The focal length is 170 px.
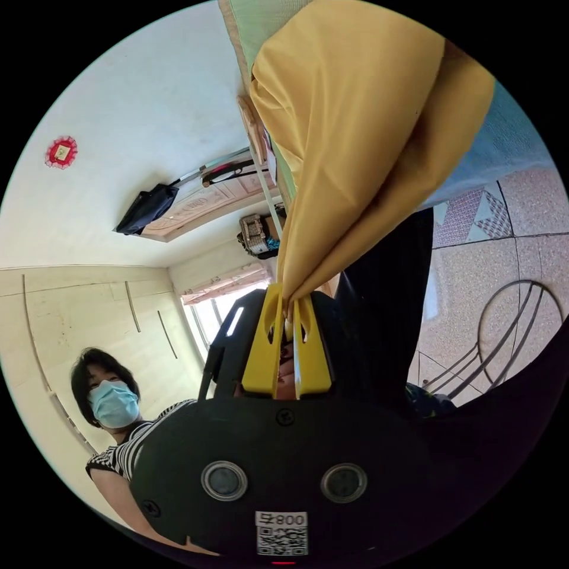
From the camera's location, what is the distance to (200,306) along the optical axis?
3.134 meters

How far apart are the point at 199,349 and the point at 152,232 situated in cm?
246.7

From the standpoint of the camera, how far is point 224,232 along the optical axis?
2394 millimetres

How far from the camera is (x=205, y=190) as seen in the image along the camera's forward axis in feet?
4.329

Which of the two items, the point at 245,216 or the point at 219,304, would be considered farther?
the point at 219,304

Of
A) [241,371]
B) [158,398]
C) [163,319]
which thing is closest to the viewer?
[241,371]

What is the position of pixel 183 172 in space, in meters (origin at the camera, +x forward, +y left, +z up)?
(0.973, 0.822, 0.912)

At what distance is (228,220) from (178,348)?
2461 millimetres

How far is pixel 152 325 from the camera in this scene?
2246mm

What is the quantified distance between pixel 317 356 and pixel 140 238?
2.444 meters

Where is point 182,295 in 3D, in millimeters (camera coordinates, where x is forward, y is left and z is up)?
(2910, 2061, -125)

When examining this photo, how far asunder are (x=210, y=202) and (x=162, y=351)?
2470 millimetres

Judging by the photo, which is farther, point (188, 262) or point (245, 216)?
point (188, 262)

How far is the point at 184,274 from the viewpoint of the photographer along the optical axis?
2911mm

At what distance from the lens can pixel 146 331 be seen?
2096 mm

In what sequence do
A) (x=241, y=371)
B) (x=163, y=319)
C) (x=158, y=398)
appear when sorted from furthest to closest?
(x=163, y=319) → (x=158, y=398) → (x=241, y=371)

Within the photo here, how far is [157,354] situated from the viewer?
84.96 inches

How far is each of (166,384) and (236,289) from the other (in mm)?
2075

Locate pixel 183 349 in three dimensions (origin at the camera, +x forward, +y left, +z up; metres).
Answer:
(2.744, 2.016, -1.171)

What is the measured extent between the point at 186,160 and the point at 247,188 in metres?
0.838

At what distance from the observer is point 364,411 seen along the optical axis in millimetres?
45

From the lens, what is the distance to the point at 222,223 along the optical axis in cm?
211.3
